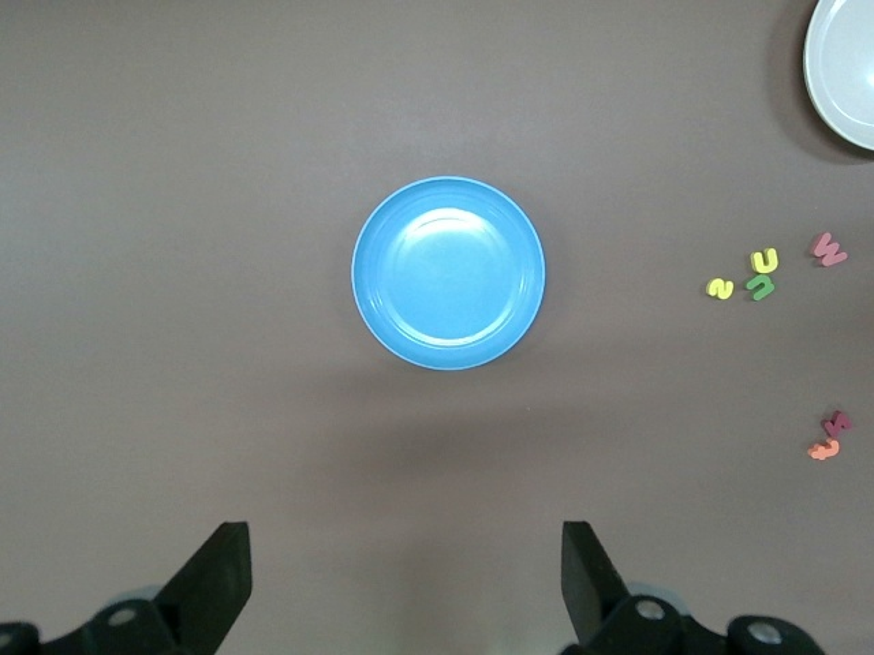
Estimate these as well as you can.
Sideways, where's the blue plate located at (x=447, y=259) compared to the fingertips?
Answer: Right 1.6 centimeters
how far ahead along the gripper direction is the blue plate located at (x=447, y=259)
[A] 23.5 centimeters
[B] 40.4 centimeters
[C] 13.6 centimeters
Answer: [B]
